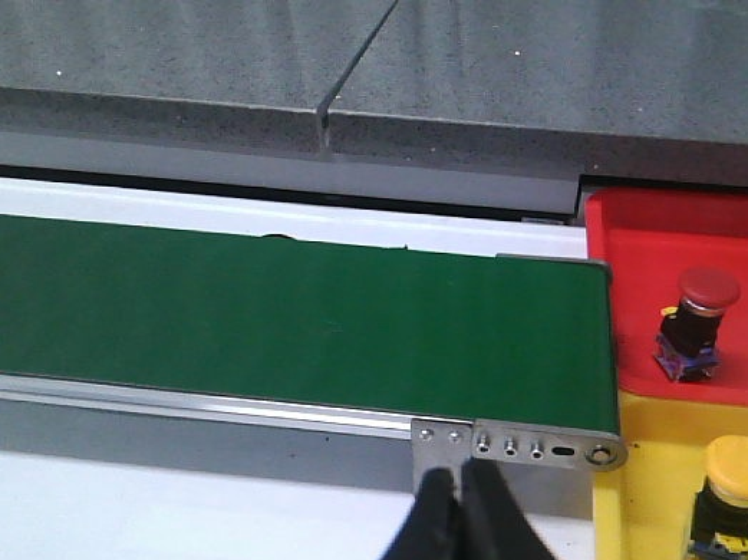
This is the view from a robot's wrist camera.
Looking at this image, is the red button at x=711, y=287 too wide for a gripper whose fingers open to 20mm? Answer yes or no.
Yes
Vertically in the frame, which direction is the red button at x=711, y=287 from the yellow button at x=742, y=467: down or up?
up
